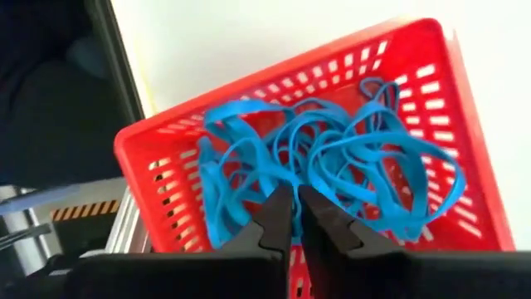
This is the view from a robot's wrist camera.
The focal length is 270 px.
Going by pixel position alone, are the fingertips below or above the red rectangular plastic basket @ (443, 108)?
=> below
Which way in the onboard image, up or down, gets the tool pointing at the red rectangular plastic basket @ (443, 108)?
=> up
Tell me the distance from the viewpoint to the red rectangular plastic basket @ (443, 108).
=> ~10.8 centimetres
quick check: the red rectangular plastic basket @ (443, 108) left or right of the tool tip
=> right
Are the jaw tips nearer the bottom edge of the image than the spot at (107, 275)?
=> no
